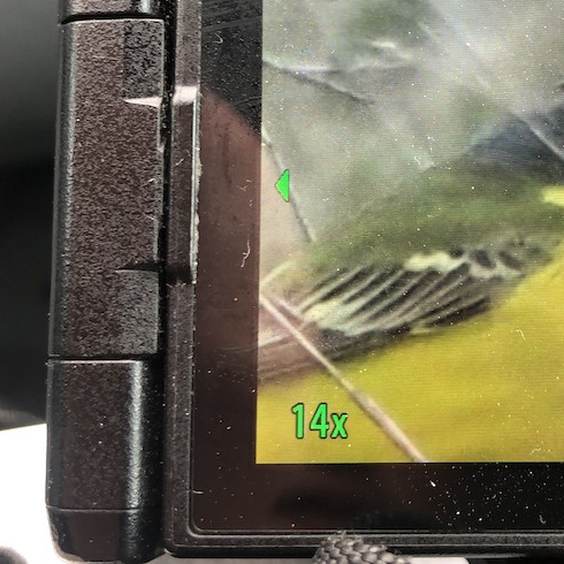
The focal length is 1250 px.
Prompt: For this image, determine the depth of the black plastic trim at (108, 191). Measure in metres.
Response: 0.096 metres

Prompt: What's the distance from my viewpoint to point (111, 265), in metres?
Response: 0.096 metres

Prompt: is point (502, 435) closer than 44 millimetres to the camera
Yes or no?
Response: No

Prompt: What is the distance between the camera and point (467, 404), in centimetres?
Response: 9.5 centimetres

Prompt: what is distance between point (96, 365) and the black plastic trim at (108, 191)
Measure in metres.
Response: 0.013 metres

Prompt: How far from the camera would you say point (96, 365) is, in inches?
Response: 3.8 inches

